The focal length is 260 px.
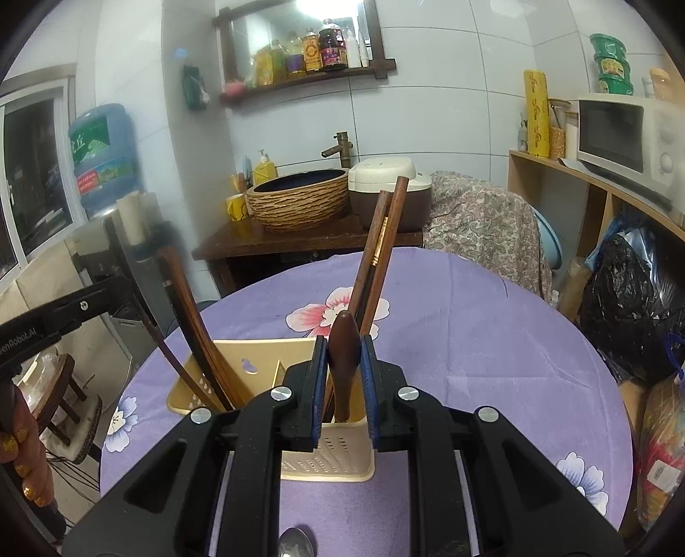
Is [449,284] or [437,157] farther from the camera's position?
[437,157]

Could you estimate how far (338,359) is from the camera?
0.375 ft

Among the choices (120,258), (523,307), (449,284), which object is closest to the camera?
(523,307)

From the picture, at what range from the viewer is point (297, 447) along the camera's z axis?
0.211ft

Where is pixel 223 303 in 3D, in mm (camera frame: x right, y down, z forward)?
(-253, 56, 514)

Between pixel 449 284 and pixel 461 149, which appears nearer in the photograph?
pixel 449 284

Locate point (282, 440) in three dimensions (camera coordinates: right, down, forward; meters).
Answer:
(-0.017, 0.047, 0.064)

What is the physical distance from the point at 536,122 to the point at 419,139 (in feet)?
1.684

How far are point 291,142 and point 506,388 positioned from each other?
1156 mm

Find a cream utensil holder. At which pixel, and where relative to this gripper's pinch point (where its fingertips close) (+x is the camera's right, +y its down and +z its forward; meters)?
(240,364), offset (-0.088, 0.038, 0.073)

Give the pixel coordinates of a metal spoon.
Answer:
(296, 544)

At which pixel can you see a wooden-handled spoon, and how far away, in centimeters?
(343, 342), 11.4 centimeters

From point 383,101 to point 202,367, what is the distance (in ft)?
3.653

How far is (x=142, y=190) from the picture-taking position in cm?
77.9

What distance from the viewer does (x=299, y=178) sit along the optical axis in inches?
39.98

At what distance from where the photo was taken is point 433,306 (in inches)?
16.33

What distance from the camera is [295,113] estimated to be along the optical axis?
972 mm

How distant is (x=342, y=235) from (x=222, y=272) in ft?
1.571

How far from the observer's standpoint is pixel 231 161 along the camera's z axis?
3.573 ft

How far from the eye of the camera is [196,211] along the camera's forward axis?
88.0 centimetres
